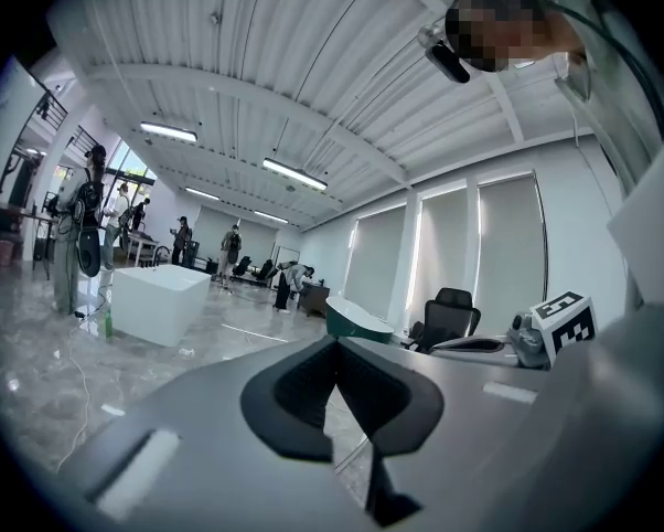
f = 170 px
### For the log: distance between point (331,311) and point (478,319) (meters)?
around 1.86 m

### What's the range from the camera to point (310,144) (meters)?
around 2.21 m

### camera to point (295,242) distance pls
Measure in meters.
around 4.96 m

